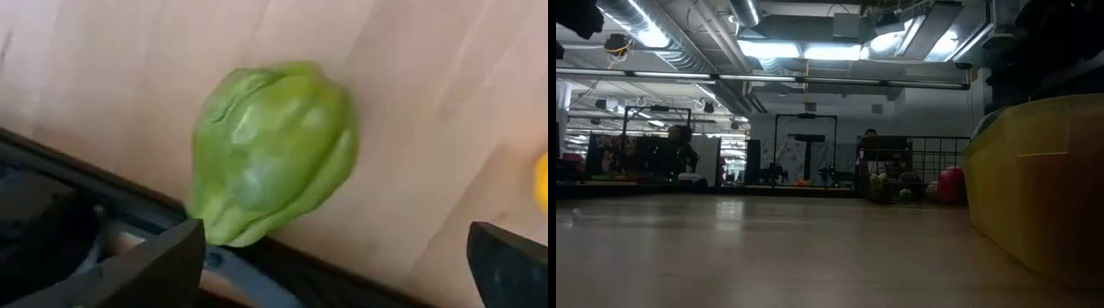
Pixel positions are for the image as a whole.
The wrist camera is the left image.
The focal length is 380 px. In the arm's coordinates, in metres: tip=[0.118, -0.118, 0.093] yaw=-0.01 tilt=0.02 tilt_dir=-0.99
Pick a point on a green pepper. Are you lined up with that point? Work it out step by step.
Green pepper: at (275, 149)
Going straight down, the gripper lands at: (312, 170)
Error right in the picture ≈ -0.015 m
Error up in the picture ≈ 0.009 m
Picture right, in the arm's axes = (cos(yaw), sin(yaw)) = (cos(-0.01), sin(-0.01)) = (1.000, -0.010)
Picture up, in the arm's axes = (-sin(yaw), cos(yaw)) = (0.010, 1.000)
Move = error right × picture right + error up × picture up = -0.015 × (1.000, -0.010) + 0.009 × (0.010, 1.000) = (-0.015, 0.009) m
Goal = tip + move = (0.118, -0.118) + (-0.015, 0.009) = (0.103, -0.109) m
Distance to move = √((-0.015)² + 0.009²) = 0.017 m
Lined up (within 0.02 m)? 0.017 < 0.02, so yes
